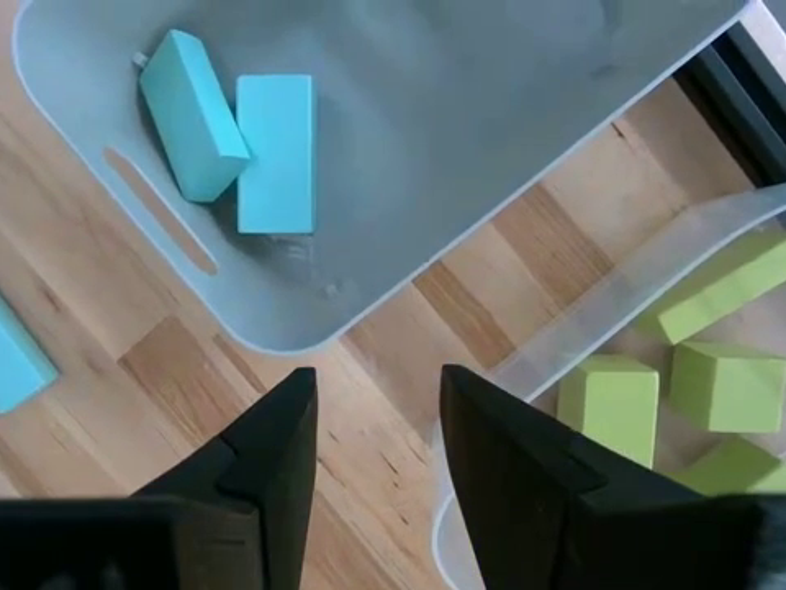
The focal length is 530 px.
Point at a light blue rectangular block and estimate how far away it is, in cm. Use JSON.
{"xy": [202, 140], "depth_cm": 19.9}
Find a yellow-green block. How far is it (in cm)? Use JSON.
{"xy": [767, 256], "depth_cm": 20.3}
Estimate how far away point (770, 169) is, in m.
0.217
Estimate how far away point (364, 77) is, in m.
0.231
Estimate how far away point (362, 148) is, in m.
0.235
